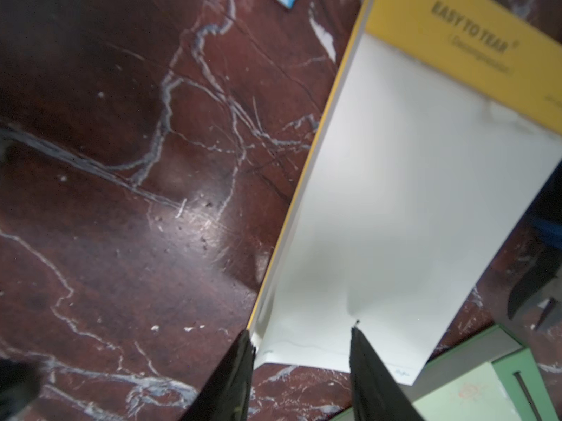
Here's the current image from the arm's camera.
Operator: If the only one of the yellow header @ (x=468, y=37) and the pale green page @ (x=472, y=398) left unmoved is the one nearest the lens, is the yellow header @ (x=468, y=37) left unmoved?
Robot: yes
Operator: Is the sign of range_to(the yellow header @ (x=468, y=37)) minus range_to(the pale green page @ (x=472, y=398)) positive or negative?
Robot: negative
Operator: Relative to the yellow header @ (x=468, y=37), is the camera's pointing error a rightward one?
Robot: no
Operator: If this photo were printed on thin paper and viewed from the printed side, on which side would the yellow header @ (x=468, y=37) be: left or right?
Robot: right
